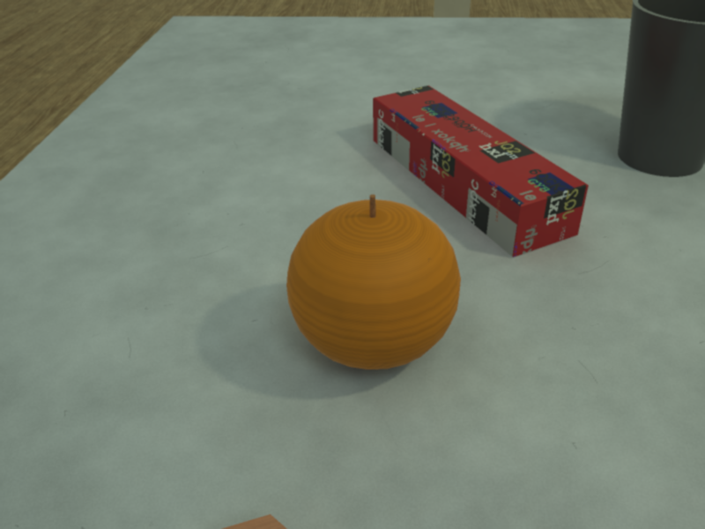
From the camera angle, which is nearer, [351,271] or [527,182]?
[351,271]

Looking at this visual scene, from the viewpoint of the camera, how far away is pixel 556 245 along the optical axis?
0.389 m

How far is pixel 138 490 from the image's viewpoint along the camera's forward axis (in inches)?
10.33

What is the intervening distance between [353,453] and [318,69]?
17.46 inches

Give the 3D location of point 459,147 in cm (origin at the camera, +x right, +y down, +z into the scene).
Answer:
(6.7, -7.3, 41.5)

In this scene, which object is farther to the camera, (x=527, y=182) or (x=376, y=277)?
(x=527, y=182)

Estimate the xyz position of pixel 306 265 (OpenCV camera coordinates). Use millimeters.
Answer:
(-20, 1, 280)

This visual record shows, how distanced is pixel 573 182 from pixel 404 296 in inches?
6.37

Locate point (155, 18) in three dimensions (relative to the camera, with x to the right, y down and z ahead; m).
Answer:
(-1.044, -1.301, 3.517)

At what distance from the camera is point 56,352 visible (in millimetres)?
327

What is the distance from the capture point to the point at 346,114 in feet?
1.790

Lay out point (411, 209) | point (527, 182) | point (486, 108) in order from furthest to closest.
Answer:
point (486, 108)
point (527, 182)
point (411, 209)

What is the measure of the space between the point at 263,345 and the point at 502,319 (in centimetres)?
12.2

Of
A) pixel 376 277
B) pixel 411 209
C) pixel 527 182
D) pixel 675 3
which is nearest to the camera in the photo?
pixel 376 277

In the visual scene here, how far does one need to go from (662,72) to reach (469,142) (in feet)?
0.408

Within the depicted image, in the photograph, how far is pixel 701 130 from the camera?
1.395 ft

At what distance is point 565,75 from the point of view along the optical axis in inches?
23.70

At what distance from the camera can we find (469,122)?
44.4 cm

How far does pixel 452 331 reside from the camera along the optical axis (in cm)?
33.2

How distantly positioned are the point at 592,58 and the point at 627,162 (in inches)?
8.47

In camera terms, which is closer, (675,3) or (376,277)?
(376,277)

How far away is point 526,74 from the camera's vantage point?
0.606 m

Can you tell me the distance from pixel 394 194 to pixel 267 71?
0.836 ft
